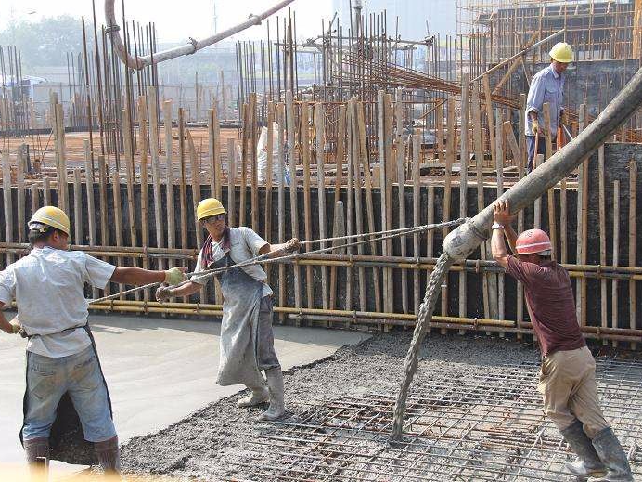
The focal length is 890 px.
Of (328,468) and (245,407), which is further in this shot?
(245,407)

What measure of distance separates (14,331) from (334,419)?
238 cm

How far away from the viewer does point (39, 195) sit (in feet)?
32.3

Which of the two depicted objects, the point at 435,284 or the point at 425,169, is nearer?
the point at 435,284

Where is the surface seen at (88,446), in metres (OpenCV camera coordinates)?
(-1.34, 1.19, 5.14)

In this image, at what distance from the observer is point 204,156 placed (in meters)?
15.1

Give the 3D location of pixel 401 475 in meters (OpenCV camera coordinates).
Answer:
(0.47, 1.38, 5.23)

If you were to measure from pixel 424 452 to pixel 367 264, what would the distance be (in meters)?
3.33

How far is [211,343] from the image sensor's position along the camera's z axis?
8605mm

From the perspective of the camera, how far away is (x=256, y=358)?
6.51 meters

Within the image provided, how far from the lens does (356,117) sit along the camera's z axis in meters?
8.57

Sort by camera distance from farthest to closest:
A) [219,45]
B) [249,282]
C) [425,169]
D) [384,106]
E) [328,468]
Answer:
[219,45] > [425,169] > [384,106] > [249,282] > [328,468]

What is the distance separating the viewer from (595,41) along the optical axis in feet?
78.6

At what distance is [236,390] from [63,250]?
2.49 meters

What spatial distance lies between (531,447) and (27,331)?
124 inches

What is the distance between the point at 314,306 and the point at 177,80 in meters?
57.4

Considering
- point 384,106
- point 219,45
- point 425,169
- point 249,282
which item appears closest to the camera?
point 249,282

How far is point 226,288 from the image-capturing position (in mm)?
6618

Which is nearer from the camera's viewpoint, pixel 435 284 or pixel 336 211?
pixel 435 284

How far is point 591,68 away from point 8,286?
41.0 feet

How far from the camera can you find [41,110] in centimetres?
3645

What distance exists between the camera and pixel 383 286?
344 inches

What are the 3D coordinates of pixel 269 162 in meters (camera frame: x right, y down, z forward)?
(-0.52, -0.78, 8.94)
